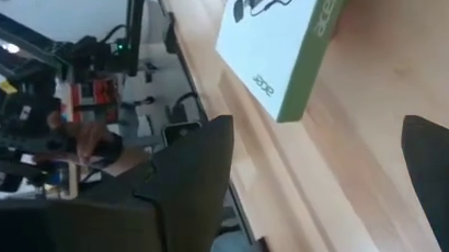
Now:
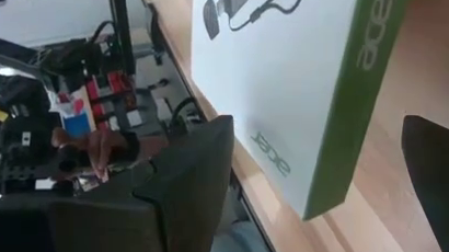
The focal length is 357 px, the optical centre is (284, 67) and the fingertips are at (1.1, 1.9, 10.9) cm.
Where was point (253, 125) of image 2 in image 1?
[257, 69]
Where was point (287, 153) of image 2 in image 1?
[274, 79]
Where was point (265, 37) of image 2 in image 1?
[271, 19]
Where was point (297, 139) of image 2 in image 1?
[278, 72]
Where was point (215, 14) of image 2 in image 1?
[242, 7]
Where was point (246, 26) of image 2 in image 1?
[261, 13]
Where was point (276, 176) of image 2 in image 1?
[265, 99]
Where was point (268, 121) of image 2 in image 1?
[266, 63]
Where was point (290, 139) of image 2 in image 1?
[277, 70]
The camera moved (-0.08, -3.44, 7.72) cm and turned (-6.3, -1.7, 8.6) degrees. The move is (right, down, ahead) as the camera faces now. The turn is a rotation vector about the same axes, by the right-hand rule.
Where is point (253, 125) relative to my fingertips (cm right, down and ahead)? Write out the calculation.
In image 1: (257, 69)
Lens distortion: small
With the camera's turn undone = (257, 69) rotated by (6.3, 1.7, -8.6) degrees = (265, 33)
Parallax in y = 33 - 125 = -92 px
Pixels from centre = 33 - 67 = -34 px
Depth = (focal length × move down - pixels from centre × move ahead) / parallax = (357 × (-3.44) - (-34) × 7.72) / (-92) = (-1228.08 - (-262.48)) / (-92) = -965.6 / (-92) = 10.5 cm
Right of the camera = (x - centre x) × depth / focal length = (253 - 284) × 10.5 / 357 = -0.9 cm
Down from the camera = (y - centre y) × depth / focal length = (125 - 67) × 10.5 / 357 = 1.7 cm
Offset = (right, down, depth) - fingertips = (-0.9, 1.7, 10.5) - (1.1, 1.9, 10.9) = (-2.0, -0.2, -0.4) cm
If I closed now, would that point be between the fingertips? yes
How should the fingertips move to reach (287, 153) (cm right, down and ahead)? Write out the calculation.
In image 1: (274, 79)
Lens distortion: small
With the camera's turn undone = (274, 79) rotated by (6.3, 1.7, -8.6) degrees = (284, 40)
Parallax in y = 40 - 153 = -113 px
Pixels from centre = 40 - 67 = -27 px
Depth = (focal length × move down - pixels from centre × move ahead) / parallax = (357 × (-3.44) - (-27) × 7.72) / (-113) = (-1228.08 - (-208.44)) / (-113) = -1019.64 / (-113) = 9.0 cm
Right of the camera = (x - centre x) × depth / focal length = (287 - 284) × 9.0 / 357 = 0.1 cm
Down from the camera = (y - centre y) × depth / focal length = (153 - 67) × 9.0 / 357 = 2.2 cm
Offset = (right, down, depth) - fingertips = (0.1, 2.2, 9.0) - (1.1, 1.9, 10.9) = (-1.0, 0.3, -1.9) cm
If I closed now, would that point be between the fingertips? yes
